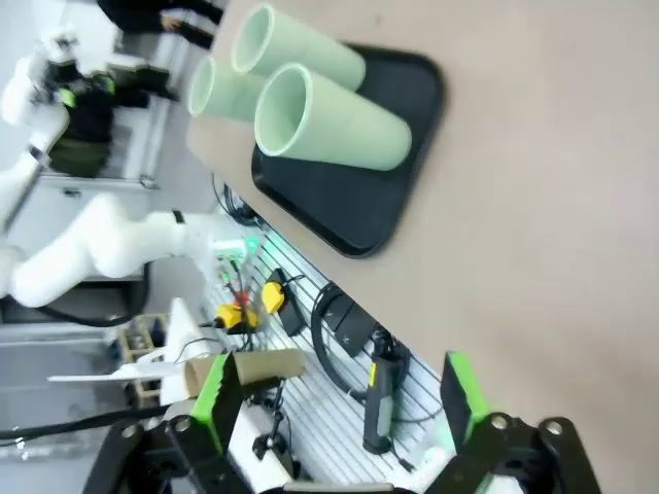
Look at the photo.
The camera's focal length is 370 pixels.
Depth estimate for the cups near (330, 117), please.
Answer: 31.4 centimetres.
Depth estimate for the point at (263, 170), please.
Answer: 63.5 centimetres.
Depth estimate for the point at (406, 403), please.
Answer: 59.0 centimetres.
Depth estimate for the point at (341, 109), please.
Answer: 32.2 centimetres.
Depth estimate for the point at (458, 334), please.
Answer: 36.8 centimetres.
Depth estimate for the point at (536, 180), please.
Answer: 30.6 centimetres.
